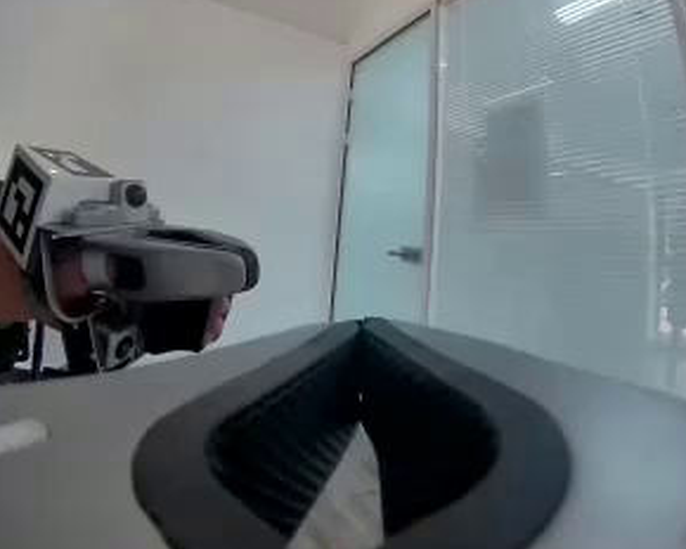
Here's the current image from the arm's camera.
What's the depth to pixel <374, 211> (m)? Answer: Depth: 1.835 metres.
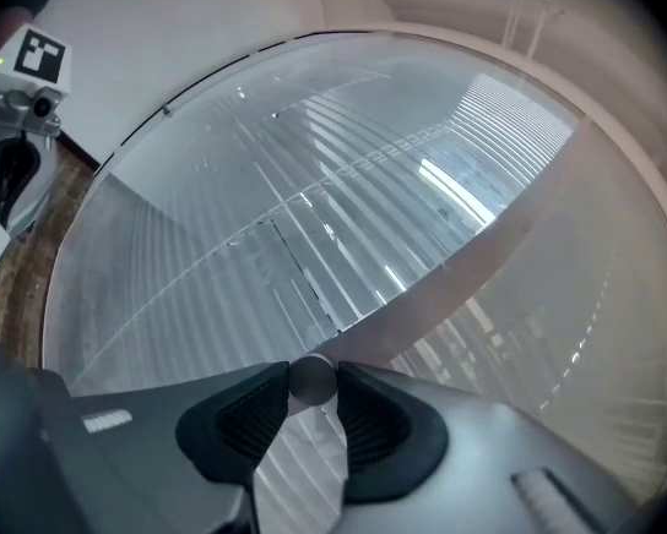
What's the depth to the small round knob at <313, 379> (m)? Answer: Depth: 0.097 metres.
